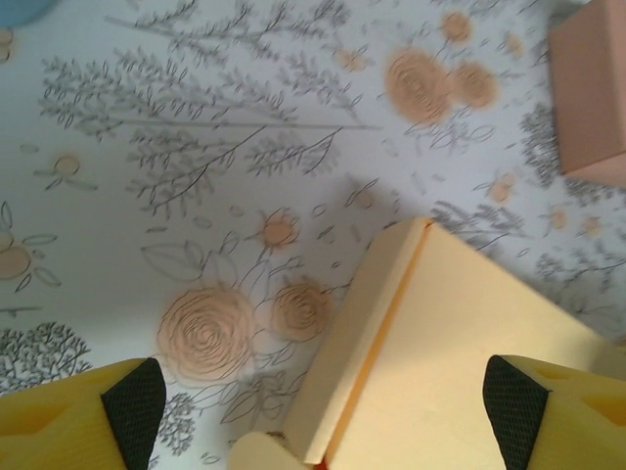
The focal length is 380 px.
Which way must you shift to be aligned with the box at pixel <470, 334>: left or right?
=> right
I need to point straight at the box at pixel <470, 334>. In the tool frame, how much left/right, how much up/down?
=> right: 6.1 cm, then down: 3.2 cm
